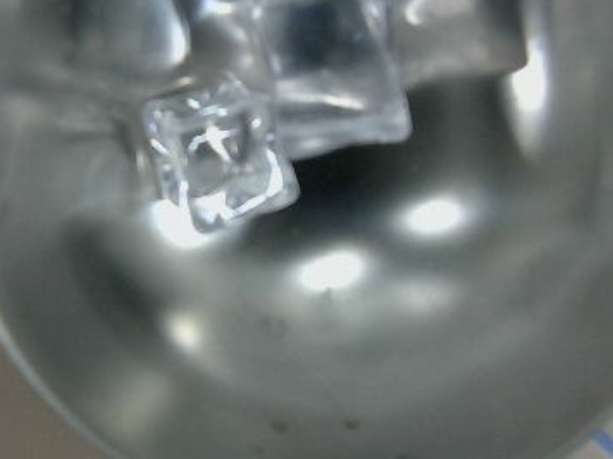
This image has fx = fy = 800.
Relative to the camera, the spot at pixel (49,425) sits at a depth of 0.417 m.
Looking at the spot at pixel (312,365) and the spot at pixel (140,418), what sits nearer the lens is the spot at pixel (140,418).
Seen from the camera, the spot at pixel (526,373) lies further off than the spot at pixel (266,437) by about 0.026 m.
